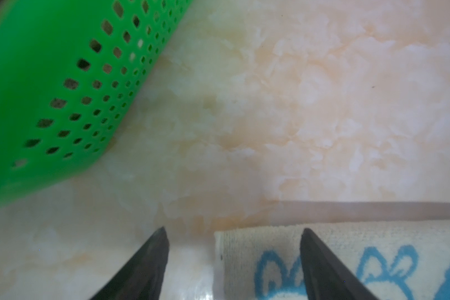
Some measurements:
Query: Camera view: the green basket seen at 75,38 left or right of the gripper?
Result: left
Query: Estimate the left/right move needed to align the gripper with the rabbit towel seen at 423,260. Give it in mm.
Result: 111mm right
